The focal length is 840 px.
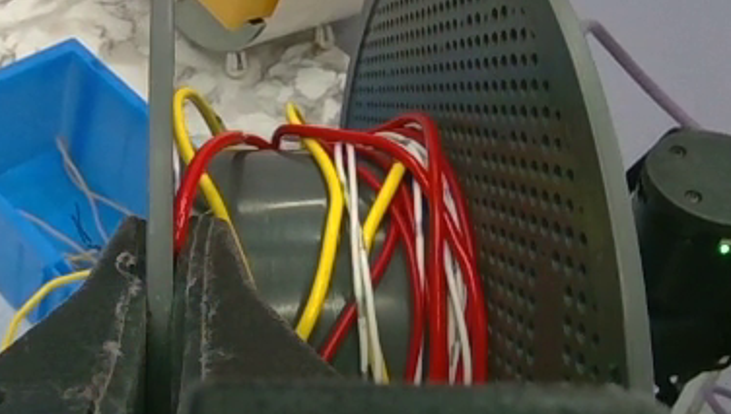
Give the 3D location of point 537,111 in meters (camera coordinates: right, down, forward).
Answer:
(0.028, -0.016, 0.145)

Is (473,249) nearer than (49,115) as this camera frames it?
Yes

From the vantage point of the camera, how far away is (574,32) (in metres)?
0.14

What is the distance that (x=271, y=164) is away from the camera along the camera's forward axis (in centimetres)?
17.1

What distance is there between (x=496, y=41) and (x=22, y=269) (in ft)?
1.54

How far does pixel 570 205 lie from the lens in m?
0.14

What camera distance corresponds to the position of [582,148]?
13.1cm

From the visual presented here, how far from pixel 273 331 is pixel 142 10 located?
837 mm

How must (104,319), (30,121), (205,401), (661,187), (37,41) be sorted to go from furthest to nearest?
(37,41) > (30,121) > (661,187) > (104,319) > (205,401)

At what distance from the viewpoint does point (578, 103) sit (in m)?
0.13

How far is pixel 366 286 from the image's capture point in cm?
16.2

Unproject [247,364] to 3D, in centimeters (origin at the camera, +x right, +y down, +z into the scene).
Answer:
(-1.2, 1.5, 8.4)

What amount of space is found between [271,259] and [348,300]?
0.054 feet

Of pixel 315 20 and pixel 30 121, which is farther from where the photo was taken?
pixel 315 20

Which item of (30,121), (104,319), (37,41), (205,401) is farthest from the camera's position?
(37,41)

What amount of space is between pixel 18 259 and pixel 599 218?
488 millimetres

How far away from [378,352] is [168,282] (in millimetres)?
58

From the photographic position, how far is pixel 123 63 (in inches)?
31.70

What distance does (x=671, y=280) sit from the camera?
0.38m

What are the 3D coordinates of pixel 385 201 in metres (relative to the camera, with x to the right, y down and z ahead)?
(0.003, -0.001, 0.170)

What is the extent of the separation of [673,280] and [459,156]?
9.54 inches

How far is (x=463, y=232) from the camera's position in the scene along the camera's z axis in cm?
16.4

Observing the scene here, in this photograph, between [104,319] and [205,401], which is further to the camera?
[104,319]
